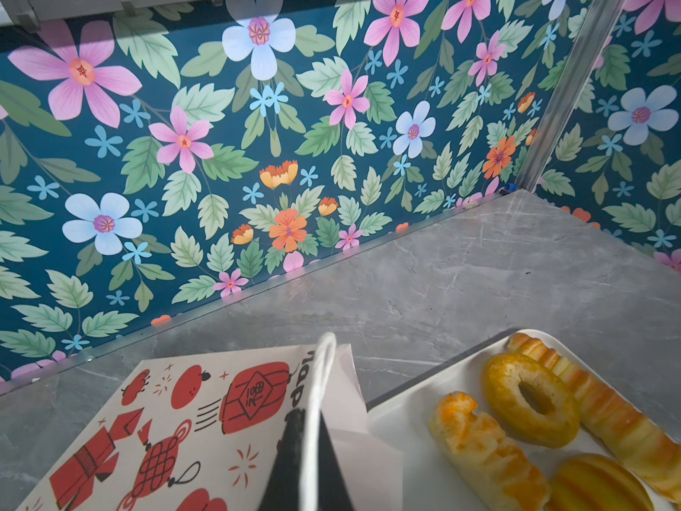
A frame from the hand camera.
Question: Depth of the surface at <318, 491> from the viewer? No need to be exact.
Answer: 0.06 m

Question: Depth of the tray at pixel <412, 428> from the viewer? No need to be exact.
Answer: 0.35 m

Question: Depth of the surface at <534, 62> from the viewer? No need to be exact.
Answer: 0.57 m

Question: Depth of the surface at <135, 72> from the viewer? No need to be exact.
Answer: 0.29 m

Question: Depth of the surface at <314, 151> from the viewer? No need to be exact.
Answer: 0.45 m

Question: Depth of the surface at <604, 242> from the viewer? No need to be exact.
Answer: 0.59 m

